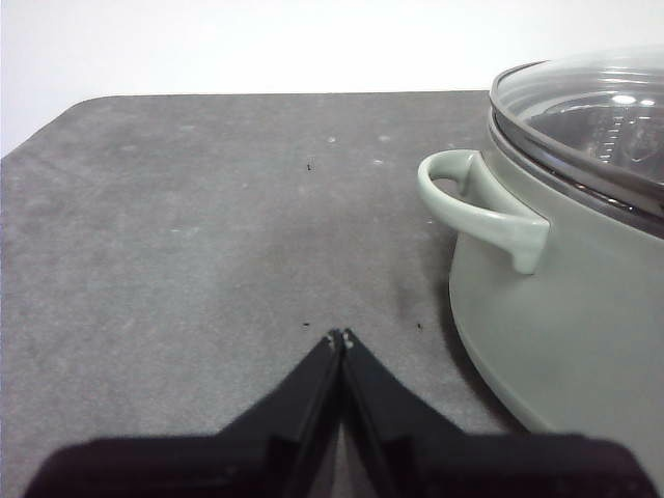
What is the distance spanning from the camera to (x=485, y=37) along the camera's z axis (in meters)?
0.724

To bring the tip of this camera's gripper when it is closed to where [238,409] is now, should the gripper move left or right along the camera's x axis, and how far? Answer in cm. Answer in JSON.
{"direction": "left", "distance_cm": 5.5}

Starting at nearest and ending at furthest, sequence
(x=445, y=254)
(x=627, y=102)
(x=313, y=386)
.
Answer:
(x=313, y=386), (x=627, y=102), (x=445, y=254)

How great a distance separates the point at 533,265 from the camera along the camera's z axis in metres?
0.194

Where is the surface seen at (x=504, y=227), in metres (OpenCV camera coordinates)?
(0.066, -0.009, 0.189)

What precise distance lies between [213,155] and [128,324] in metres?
0.280

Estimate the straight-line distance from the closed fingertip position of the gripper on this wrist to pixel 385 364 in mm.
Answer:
155

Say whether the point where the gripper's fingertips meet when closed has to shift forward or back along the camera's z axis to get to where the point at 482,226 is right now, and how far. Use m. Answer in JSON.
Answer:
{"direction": "forward", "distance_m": 0.060}

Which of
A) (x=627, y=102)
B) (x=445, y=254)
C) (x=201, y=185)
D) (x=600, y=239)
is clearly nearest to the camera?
(x=600, y=239)

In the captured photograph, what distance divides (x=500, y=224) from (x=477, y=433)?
116 millimetres

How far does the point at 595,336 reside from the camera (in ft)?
0.582

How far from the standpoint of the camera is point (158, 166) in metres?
0.512

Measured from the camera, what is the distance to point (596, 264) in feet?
0.558

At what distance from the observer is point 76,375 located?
0.273 m

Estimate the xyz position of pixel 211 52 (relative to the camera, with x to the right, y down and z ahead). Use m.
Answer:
(-0.192, -0.295, 0.706)

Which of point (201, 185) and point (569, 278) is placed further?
point (201, 185)

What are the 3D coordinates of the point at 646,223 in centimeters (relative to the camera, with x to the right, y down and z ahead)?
(9.9, -0.8, 15.2)

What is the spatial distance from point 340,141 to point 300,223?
0.197 meters

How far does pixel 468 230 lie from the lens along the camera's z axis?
196mm

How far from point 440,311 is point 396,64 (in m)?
0.536

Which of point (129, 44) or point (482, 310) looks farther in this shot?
point (129, 44)

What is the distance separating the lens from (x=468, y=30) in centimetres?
71.7

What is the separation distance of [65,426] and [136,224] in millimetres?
204

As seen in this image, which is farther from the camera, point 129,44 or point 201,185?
point 129,44

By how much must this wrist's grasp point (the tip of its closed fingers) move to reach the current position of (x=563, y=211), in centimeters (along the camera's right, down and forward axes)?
(8.3, -4.1, 4.2)

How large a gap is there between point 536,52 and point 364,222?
519 mm

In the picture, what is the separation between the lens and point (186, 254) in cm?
37.3
